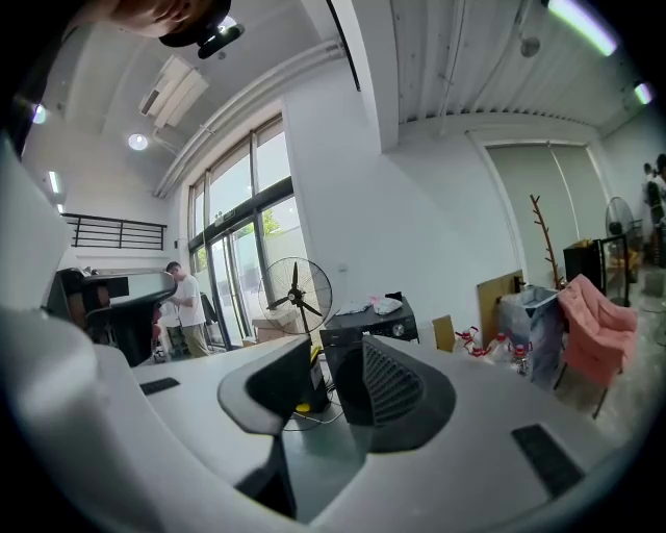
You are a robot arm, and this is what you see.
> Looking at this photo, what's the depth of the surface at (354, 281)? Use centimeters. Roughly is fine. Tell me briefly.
The distance between the lens and the surface at (354, 281) is 187 centimeters.
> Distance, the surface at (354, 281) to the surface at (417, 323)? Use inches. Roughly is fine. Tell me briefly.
As the crow flies, the surface at (354, 281) to the surface at (417, 323) is 35 inches.
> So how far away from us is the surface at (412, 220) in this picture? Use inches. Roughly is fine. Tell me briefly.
In this image, the depth of the surface at (412, 220) is roughly 65 inches.
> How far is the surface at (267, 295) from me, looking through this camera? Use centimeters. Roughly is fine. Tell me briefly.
The surface at (267, 295) sits 267 centimeters from the camera.
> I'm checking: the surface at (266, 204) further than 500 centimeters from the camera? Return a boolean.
false
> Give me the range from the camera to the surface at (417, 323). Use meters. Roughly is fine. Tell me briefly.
The distance between the lens and the surface at (417, 323) is 1.63 meters.
